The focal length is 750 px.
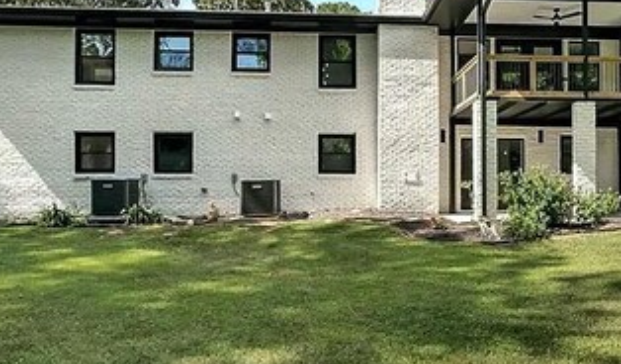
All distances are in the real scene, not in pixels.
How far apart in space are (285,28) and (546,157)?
7.58 meters

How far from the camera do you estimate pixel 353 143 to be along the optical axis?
1890 cm

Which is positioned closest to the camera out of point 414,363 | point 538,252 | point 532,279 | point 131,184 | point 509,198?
point 414,363

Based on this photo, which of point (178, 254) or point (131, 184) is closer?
point (178, 254)

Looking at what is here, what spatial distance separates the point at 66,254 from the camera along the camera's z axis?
13.2 meters

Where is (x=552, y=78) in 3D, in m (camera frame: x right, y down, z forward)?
(6.35, -2.71, 19.07)

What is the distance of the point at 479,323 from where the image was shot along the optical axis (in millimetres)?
7423

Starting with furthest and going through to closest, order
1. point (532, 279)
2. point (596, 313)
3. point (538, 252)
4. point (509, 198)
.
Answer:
1. point (509, 198)
2. point (538, 252)
3. point (532, 279)
4. point (596, 313)

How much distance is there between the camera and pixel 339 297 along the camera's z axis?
29.2 ft

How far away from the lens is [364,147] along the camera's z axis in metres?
18.9

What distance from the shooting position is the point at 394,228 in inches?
605

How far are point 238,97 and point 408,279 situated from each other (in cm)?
989

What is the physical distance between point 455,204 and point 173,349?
13281mm

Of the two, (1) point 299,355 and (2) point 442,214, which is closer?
(1) point 299,355

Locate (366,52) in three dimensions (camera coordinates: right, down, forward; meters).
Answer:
(1.43, -3.27, 18.83)

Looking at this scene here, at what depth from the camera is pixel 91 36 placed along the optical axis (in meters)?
18.8

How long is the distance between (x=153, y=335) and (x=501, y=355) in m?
3.19

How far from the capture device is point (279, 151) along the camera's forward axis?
1880 cm

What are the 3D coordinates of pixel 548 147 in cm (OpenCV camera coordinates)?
(632, -90, 1940)

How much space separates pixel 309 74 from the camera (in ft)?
61.7

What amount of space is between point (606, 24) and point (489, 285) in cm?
1201

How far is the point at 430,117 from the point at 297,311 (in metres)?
10.9

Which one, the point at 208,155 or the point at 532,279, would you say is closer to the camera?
the point at 532,279
